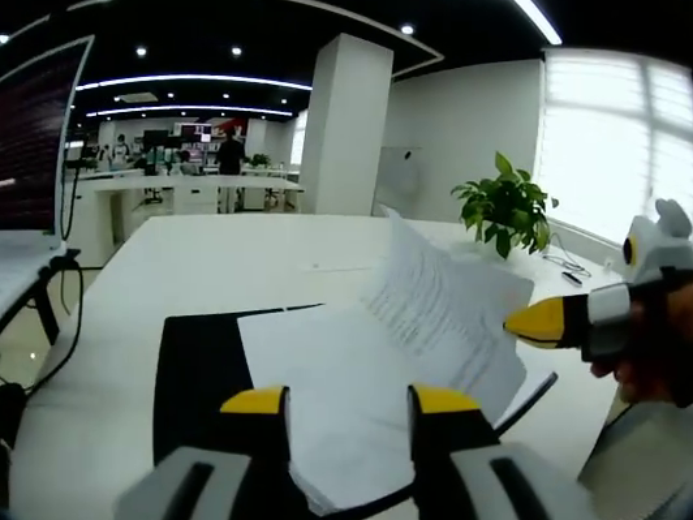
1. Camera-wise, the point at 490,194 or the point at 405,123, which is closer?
The point at 490,194.
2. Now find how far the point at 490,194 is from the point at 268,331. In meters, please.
Roughly 0.87 metres.
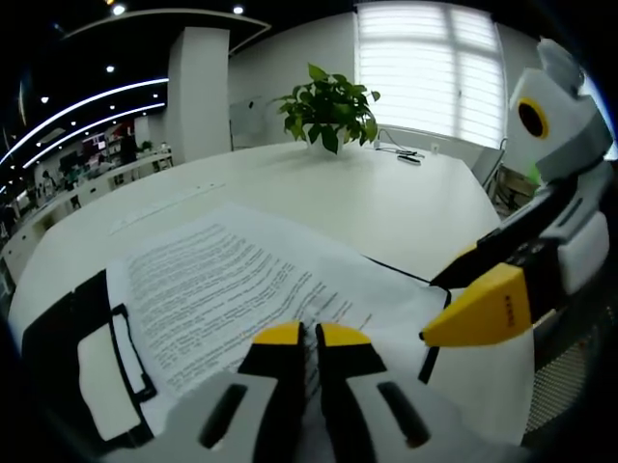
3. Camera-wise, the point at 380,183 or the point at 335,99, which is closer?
The point at 380,183.
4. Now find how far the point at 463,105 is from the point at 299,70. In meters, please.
Roughly 2.18 metres.
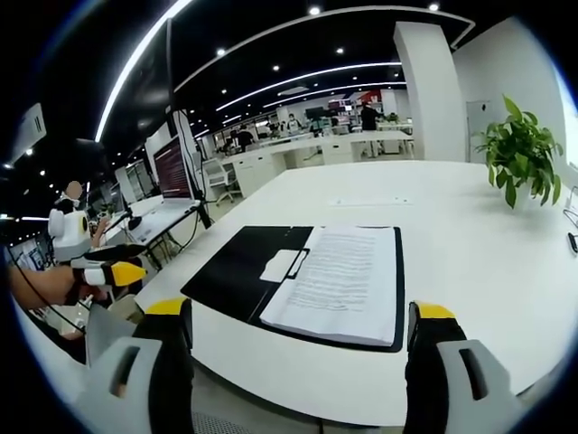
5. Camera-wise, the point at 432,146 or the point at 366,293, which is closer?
The point at 366,293.
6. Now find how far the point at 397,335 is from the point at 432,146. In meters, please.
Roughly 2.82 metres.
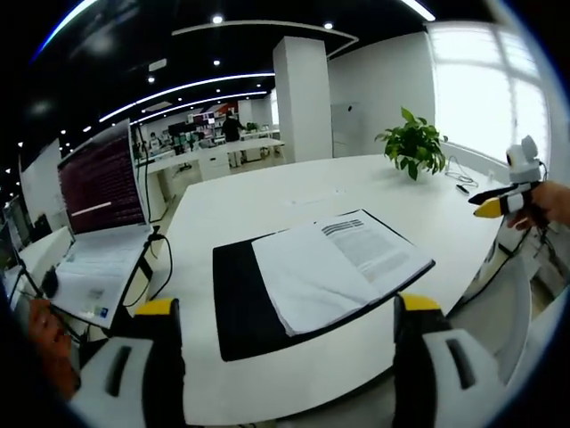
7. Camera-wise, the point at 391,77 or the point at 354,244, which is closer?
The point at 354,244.
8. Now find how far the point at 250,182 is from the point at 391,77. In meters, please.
Roughly 2.95 metres.
